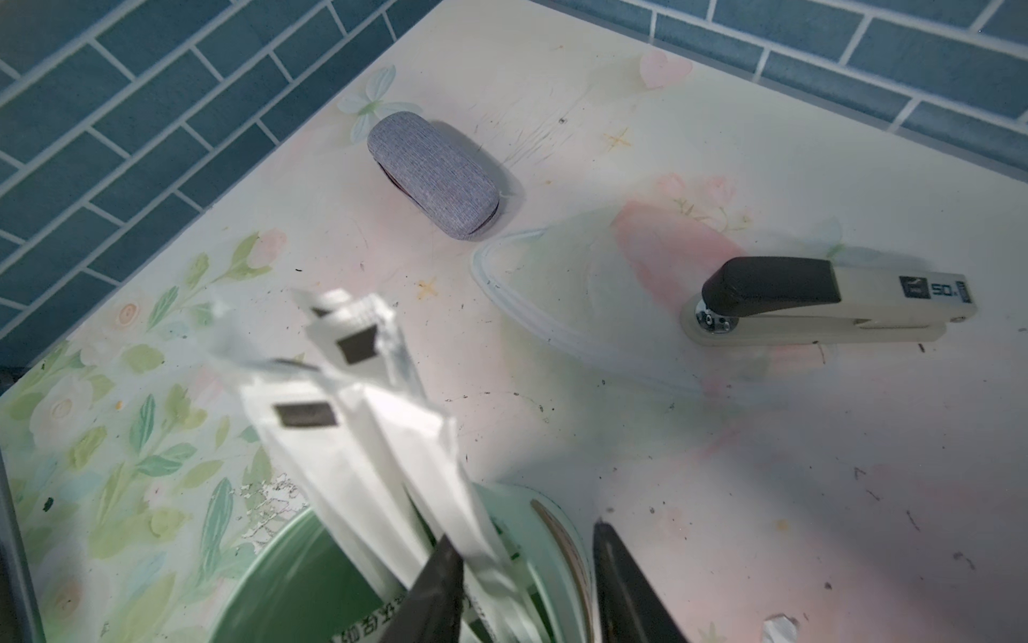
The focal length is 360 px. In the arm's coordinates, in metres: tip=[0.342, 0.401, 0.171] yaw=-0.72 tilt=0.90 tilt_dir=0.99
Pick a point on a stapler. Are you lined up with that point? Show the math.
Stapler: at (835, 300)
Where the gripper would land if it went straight down: (521, 540)
Gap right in the picture ≈ 0.162 m
Gap up in the picture ≈ 0.110 m
Picture right, in the arm's axes = (cos(yaw), sin(yaw)) = (cos(-0.72), sin(-0.72)) = (0.752, -0.659)
Picture up, in the arm's axes = (-sin(yaw), cos(yaw)) = (0.659, 0.752)
Move = gap right · picture right + gap up · picture up = 0.162 · (0.752, -0.659) + 0.110 · (0.659, 0.752) = (0.194, -0.024) m
New position = tip + move = (0.342, 0.401) + (0.194, -0.024) = (0.536, 0.377) m
Distance to move = √(0.194² + (-0.024)²) = 0.195 m
Lined up (within 0.02 m)? 0.195 ≥ 0.02, so no
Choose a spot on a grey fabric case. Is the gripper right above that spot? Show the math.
Grey fabric case: at (434, 175)
Where the gripper would land if it went straight down: (521, 540)
Gap right in the picture ≈ -0.098 m
Gap up in the picture ≈ 0.254 m
Picture right, in the arm's axes = (cos(yaw), sin(yaw)) = (cos(-0.72), sin(-0.72)) = (0.752, -0.659)
Picture up, in the arm's axes = (-sin(yaw), cos(yaw)) = (0.659, 0.752)
Move = gap right · picture right + gap up · picture up = -0.098 · (0.752, -0.659) + 0.254 · (0.659, 0.752) = (0.094, 0.256) m
New position = tip + move = (0.342, 0.401) + (0.094, 0.256) = (0.436, 0.657) m
Distance to move = √(0.094² + 0.256²) = 0.273 m
Lined up (within 0.02 m)? 0.273 ≥ 0.02, so no
